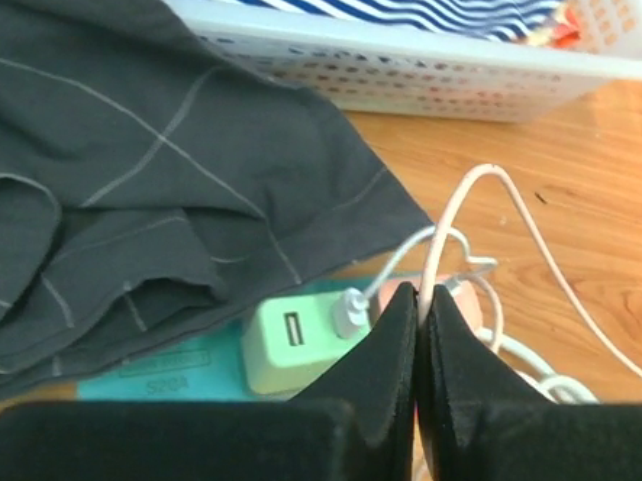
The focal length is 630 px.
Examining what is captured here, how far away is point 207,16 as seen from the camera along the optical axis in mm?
236

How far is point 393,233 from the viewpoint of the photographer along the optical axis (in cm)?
25.9

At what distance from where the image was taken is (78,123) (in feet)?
0.90

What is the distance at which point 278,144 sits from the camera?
0.31 meters

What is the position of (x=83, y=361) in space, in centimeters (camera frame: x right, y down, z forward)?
(-8.1, 4.2, 23.4)

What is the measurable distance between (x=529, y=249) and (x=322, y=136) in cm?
14.8

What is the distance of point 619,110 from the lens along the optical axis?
1.475ft

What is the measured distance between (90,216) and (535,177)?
0.26 meters

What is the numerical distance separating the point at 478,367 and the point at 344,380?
0.02 meters

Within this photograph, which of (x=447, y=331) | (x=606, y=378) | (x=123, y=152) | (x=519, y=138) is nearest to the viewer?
(x=447, y=331)

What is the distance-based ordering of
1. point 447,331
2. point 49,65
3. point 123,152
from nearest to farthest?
point 447,331
point 49,65
point 123,152

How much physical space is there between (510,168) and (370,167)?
130 millimetres

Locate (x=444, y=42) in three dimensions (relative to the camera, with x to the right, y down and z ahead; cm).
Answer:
(5.5, -8.8, 27.0)

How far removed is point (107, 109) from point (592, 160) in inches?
12.27

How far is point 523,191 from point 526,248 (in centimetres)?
4.1

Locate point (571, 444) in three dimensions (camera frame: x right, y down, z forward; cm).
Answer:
(1.3, 1.1, 3.1)

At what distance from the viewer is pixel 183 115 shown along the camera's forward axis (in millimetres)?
281

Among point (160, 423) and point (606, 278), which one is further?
point (606, 278)

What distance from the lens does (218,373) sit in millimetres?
258

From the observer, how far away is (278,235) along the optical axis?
1.027 feet

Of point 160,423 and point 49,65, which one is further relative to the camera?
point 49,65

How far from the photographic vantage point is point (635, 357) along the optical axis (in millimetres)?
354

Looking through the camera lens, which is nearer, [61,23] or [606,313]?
[61,23]
